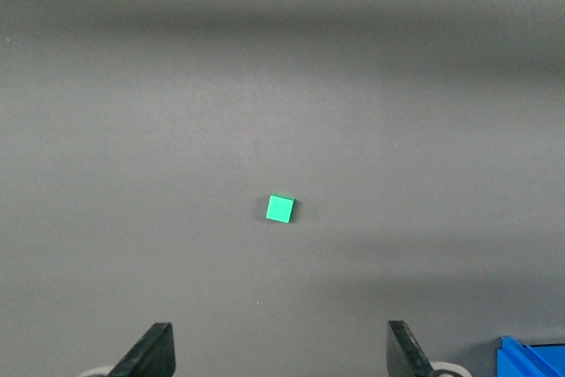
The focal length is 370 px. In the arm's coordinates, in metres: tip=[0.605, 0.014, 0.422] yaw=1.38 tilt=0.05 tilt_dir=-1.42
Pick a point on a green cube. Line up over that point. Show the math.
Green cube: pixel (279, 212)
Going straight down, the gripper lands at: (311, 218)
Error right in the picture ≈ -0.050 m
Error up in the picture ≈ 0.011 m
Picture right, in the arm's axes = (cos(yaw), sin(yaw)) = (cos(1.38), sin(1.38)) = (0.190, 0.982)
Picture up, in the arm's axes = (-sin(yaw), cos(yaw)) = (-0.982, 0.190)
Move = error right × picture right + error up × picture up = -0.050 × (0.190, 0.982) + 0.011 × (-0.982, 0.190) = (-0.020, -0.047) m
New position = tip + move = (0.605, 0.014) + (-0.020, -0.047) = (0.585, -0.033) m
Length of the move = √((-0.020)² + (-0.047)²) = 0.051 m
Lined up to begin with (within 0.02 m)? 0.051 ≥ 0.02, so no
